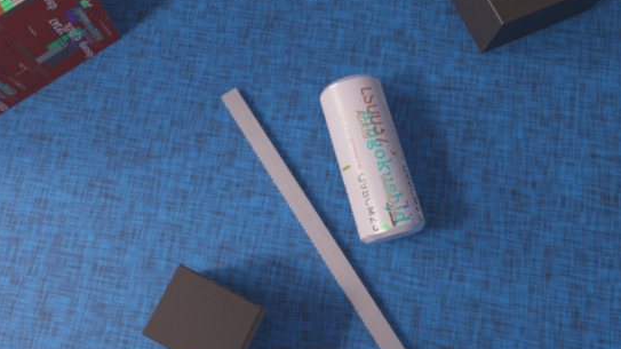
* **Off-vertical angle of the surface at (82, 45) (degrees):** 0 deg
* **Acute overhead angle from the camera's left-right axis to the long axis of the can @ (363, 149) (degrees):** 75 deg
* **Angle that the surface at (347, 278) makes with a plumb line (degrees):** 89 deg
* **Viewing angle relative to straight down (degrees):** 13 deg
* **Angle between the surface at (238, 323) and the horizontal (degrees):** 0 deg
